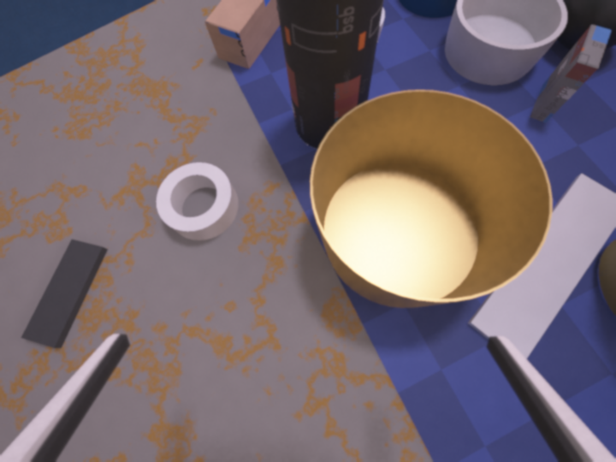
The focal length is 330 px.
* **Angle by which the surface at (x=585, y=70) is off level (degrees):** 90
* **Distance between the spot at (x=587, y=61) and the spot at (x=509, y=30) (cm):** 9
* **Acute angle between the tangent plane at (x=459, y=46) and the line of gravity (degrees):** 4
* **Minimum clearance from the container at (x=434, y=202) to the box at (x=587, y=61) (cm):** 8
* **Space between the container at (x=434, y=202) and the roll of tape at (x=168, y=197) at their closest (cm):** 6
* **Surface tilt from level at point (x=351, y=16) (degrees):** 90
